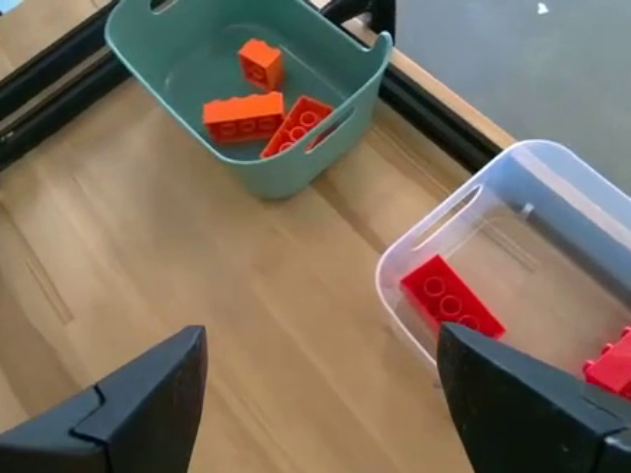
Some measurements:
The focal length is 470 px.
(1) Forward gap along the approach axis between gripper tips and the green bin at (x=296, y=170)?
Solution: Roughly 24.0 cm.
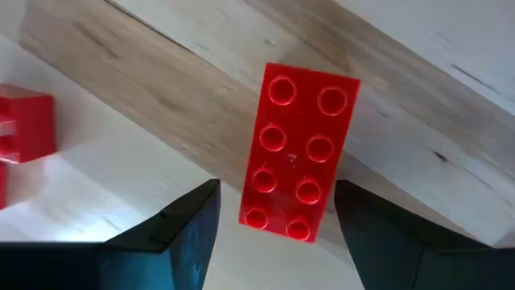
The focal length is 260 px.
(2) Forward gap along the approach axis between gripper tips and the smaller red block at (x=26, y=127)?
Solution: Roughly 2.3 cm.
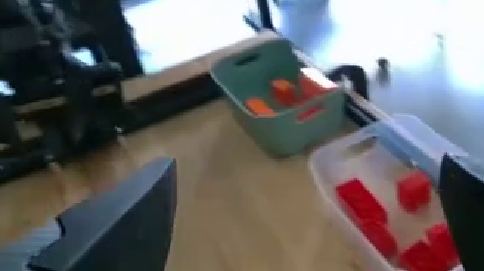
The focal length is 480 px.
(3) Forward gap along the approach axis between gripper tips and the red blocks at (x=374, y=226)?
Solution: Roughly 32.0 cm.
